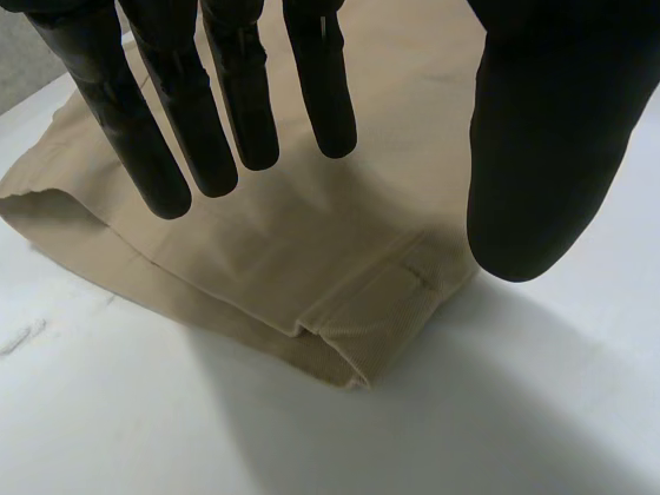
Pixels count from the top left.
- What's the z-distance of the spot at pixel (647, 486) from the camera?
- ~10.3 centimeters
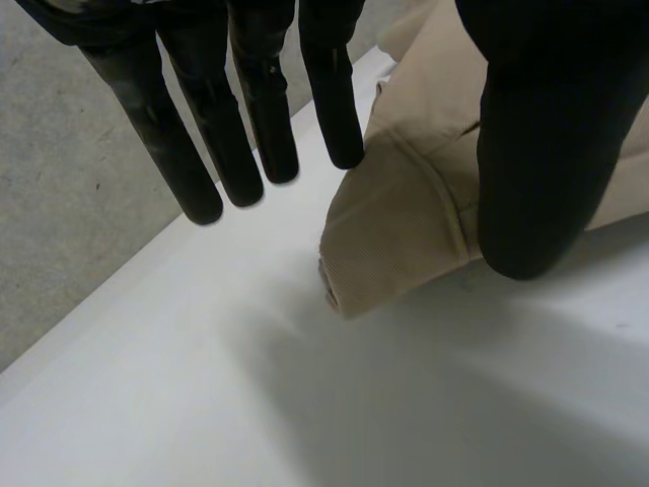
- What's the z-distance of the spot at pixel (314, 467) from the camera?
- ~12.7 centimeters
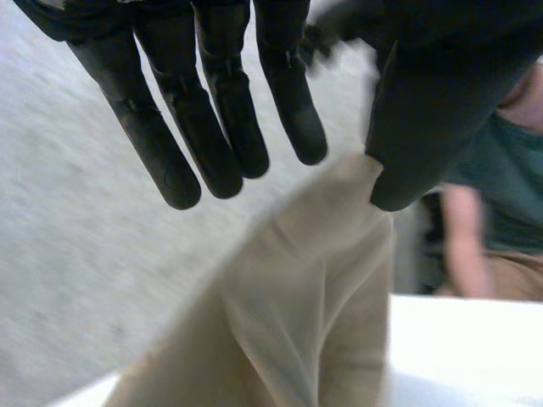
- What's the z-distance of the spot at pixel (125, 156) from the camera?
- ~70.1 centimeters
